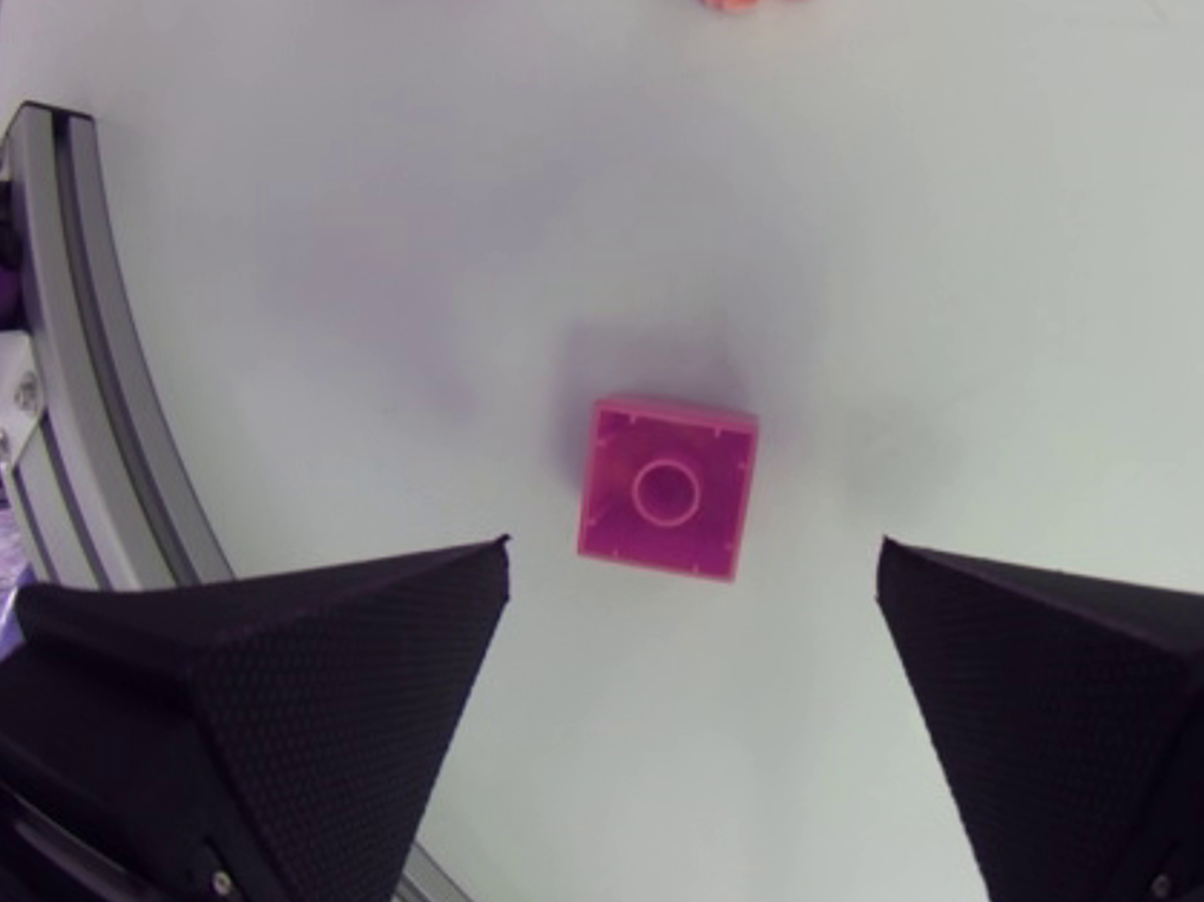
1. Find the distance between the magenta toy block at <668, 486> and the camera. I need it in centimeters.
12.6
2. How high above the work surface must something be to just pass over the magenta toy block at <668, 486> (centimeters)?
2.2
